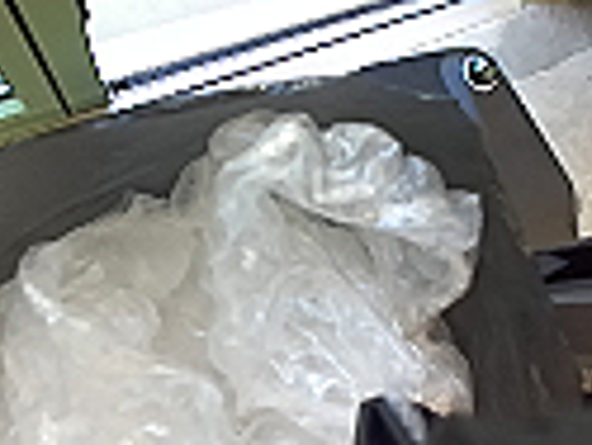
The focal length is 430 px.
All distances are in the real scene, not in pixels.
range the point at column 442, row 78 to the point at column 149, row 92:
0.505 m
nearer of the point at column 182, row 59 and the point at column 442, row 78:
the point at column 442, row 78
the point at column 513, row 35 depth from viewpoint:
0.970 m
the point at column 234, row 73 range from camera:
0.821 m
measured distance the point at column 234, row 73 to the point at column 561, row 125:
0.782 m
